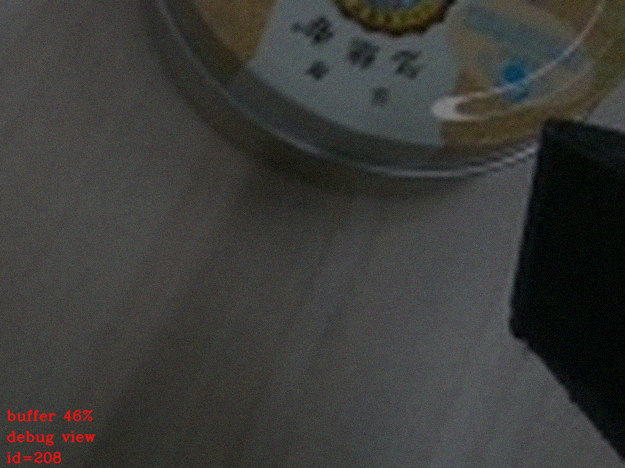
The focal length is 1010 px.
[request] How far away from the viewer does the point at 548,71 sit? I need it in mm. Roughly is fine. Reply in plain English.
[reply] It's 139 mm away.
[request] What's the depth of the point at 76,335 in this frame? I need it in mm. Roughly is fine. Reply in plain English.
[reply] Looks like 138 mm.
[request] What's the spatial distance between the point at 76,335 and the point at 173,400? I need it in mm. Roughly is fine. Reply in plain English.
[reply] Roughly 16 mm in a straight line.
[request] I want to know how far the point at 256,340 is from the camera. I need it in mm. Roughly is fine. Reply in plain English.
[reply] Maybe 146 mm.
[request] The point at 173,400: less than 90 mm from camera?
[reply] nope
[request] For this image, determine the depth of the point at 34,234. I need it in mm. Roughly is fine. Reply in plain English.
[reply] That's 139 mm.
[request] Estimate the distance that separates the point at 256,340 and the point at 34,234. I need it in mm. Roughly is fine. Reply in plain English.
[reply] The distance is about 34 mm.
